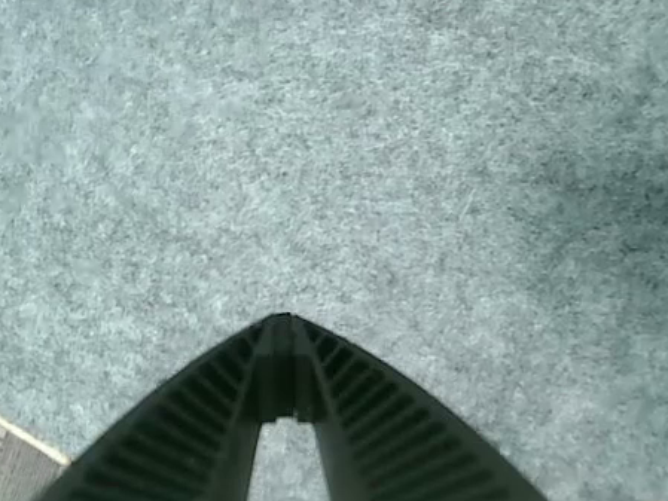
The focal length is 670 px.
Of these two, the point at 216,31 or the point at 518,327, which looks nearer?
the point at 518,327

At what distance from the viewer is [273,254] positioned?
0.759 ft

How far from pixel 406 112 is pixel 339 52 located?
3.0cm

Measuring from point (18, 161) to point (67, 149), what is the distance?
23 mm

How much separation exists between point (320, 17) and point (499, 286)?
0.343 feet

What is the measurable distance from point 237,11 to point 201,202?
68 mm

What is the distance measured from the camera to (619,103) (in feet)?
0.636

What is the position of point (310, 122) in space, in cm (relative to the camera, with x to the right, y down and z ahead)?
(-0.8, -4.3, 22.2)

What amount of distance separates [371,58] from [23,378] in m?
0.184

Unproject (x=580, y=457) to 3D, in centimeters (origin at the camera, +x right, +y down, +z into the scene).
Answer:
(7.4, 6.2, 20.6)

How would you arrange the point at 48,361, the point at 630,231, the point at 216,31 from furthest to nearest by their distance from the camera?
the point at 48,361 > the point at 216,31 > the point at 630,231

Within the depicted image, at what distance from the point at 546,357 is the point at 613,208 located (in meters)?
0.049

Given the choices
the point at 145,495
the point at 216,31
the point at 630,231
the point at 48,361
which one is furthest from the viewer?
the point at 48,361

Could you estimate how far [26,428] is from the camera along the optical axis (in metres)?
0.270

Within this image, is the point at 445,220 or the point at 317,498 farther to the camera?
the point at 317,498

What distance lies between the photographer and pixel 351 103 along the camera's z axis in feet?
0.714

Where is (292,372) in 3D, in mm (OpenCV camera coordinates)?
(-7, 21, 119)

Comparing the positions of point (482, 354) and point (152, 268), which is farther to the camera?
point (152, 268)

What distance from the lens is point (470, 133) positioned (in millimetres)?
207

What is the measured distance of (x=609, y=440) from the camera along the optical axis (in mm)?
203

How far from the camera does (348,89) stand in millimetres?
217

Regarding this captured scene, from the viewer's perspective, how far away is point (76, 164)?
0.825 feet

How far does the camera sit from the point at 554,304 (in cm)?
20.5
